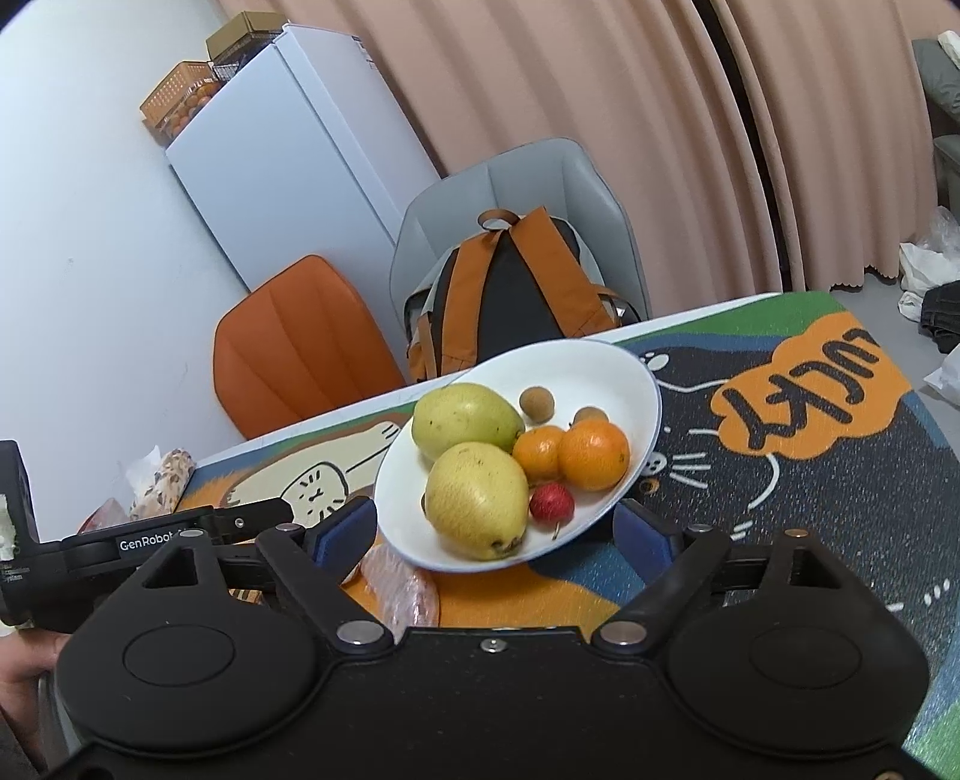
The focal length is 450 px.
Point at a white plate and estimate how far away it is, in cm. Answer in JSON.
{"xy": [585, 372], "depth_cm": 32.8}
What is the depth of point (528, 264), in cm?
64.6
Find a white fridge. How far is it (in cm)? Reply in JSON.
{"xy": [305, 158], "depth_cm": 89.9}
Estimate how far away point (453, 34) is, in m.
1.026
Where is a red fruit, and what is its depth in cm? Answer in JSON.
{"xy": [551, 502], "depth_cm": 24.3}
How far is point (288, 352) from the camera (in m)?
1.070
